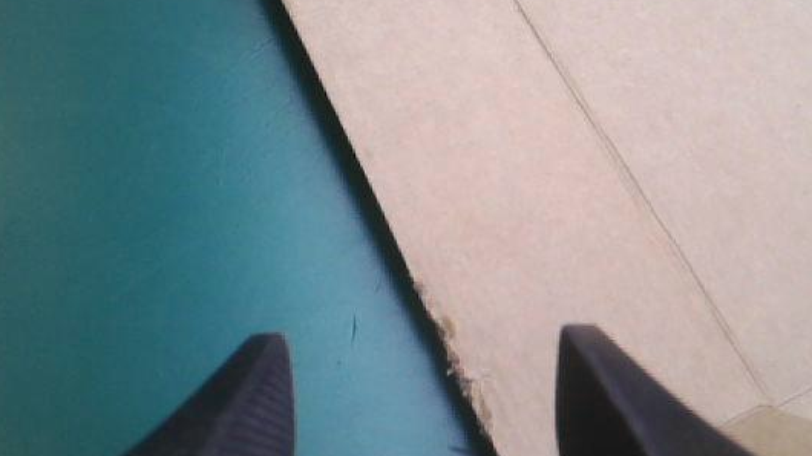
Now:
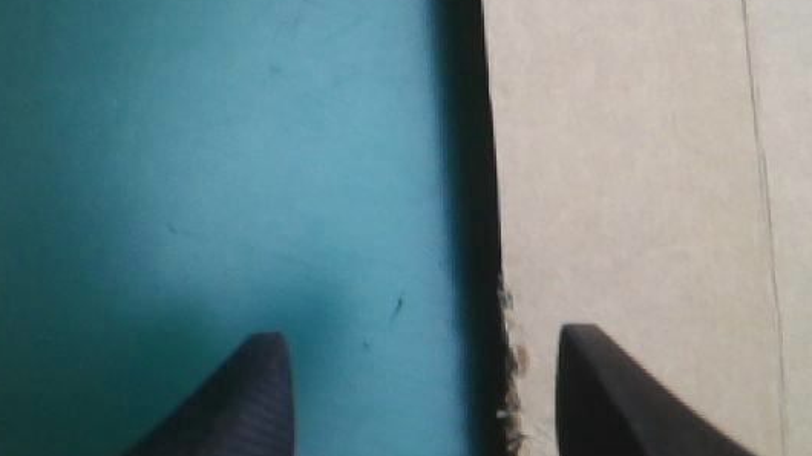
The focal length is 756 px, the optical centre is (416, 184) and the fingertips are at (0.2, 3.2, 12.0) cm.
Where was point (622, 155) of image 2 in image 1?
[477, 167]
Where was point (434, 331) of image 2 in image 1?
[389, 338]
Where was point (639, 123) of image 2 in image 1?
[483, 144]
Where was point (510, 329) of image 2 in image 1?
[431, 308]
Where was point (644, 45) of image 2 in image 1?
[468, 95]
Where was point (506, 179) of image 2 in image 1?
[389, 209]
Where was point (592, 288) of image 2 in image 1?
[487, 263]
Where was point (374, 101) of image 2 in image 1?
[290, 199]
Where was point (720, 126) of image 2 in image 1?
[556, 129]
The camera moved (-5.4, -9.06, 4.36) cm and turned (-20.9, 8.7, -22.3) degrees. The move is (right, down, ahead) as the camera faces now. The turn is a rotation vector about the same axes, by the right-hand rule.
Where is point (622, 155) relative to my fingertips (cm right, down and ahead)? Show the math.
In image 1: (477, 167)
Lens distortion: small
Corrected for the turn = (477, 167) rotated by (20.9, -8.7, 22.3) degrees = (422, -113)
Parallax in y = -113 − 155 = -268 px
Pixels from centre = -113 − 184 = -297 px
Depth = (focal length × move down − pixels from centre × move ahead) / parallax = (756 × (-9.06) − (-297) × 4.36) / (-268) = (-6849.36 − (-1294.92)) / (-268) = -5554.44 / (-268) = 20.7 cm
Right of the camera = (x − centre x) × depth / focal length = (622 − 416) × 20.7 / 756 = 5.6 cm
Down from the camera = (y − centre y) × depth / focal length = (155 − 184) × 20.7 / 756 = -0.8 cm
Offset = (right, down, depth) − fingertips = (5.6, -0.8, 20.7) − (0.2, 3.2, 12.0) = (5.4, -4.0, 8.7) cm
Is that point where the fingertips would close? no
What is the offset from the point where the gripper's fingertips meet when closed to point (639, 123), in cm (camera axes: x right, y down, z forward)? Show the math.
In image 1: (483, 144)
Lens distortion: small
Corrected for the turn = (483, 144) rotated by (20.9, -8.7, 22.3) degrees = (438, -135)
Parallax in y = -135 − 123 = -258 px
Pixels from centre = -135 − 184 = -319 px
Depth = (focal length × move down − pixels from centre × move ahead) / parallax = (756 × (-9.06) − (-319) × 4.36) / (-258) = (-6849.36 − (-1390.84)) / (-258) = -5458.52 / (-258) = 21.2 cm
Right of the camera = (x − centre x) × depth / focal length = (639 − 416) × 21.2 / 756 = 6.3 cm
Down from the camera = (y − centre y) × depth / focal length = (123 − 184) × 21.2 / 756 = -1.7 cm
Offset = (right, down, depth) − fingertips = (6.3, -1.7, 21.2) − (0.2, 3.2, 12.0) = (6.1, -4.9, 9.2) cm
Is that point where the fingertips would close? no
